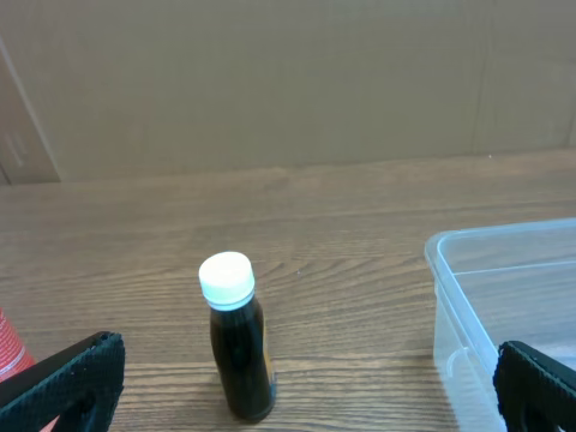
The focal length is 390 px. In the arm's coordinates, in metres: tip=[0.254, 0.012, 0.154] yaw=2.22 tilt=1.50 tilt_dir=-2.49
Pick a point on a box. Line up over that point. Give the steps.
Box: at (573, 286)
Spot straight below the gripper: below the image
Gap right in the image ≈ 0.185 m
Gap up in the image ≈ 0.152 m
Image right, in the arm's axes = (cos(yaw), sin(yaw)) = (cos(2.22), sin(2.22)) = (-0.605, 0.797)
Image up, in the arm's axes = (-sin(yaw), cos(yaw)) = (-0.797, -0.605)
Move = gap right × image right + gap up × image up = 0.185 × (-0.605, 0.797) + 0.152 × (-0.797, -0.605) = (-0.233, 0.055) m
Goal = tip + move = (0.254, 0.012) + (-0.233, 0.055) = (0.021, 0.067) m
Distance to move = √((-0.233)² + 0.055²) = 0.239 m
Lined up before moving (within 0.02 m)? 0.239 ≥ 0.02, so no
